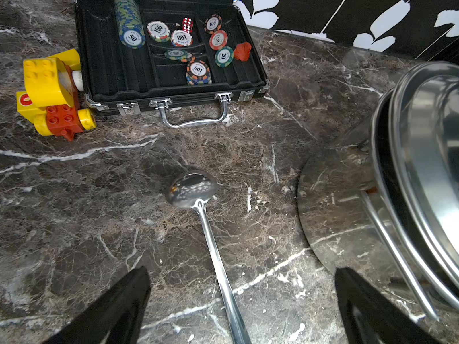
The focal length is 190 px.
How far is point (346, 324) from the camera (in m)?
0.086
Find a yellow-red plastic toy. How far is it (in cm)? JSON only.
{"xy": [48, 104], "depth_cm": 23.4}
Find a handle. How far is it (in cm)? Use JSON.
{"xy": [424, 301], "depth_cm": 14.3}
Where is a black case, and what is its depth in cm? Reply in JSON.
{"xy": [132, 80], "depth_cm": 31.3}
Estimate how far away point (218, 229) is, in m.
0.288
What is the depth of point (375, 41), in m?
0.577
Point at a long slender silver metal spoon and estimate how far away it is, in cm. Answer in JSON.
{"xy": [193, 188], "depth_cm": 25.6}
